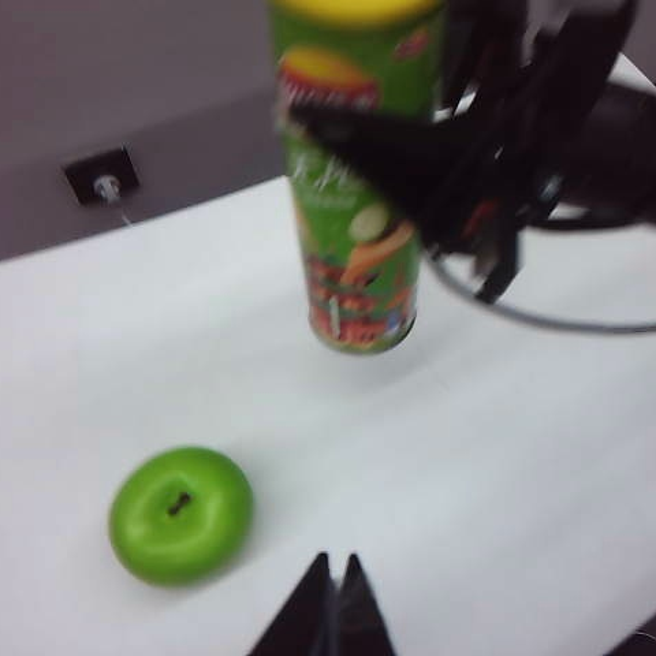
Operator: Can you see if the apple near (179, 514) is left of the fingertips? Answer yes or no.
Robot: Yes
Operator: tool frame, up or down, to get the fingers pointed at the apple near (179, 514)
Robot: down
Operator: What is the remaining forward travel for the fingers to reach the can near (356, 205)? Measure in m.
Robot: 0.204
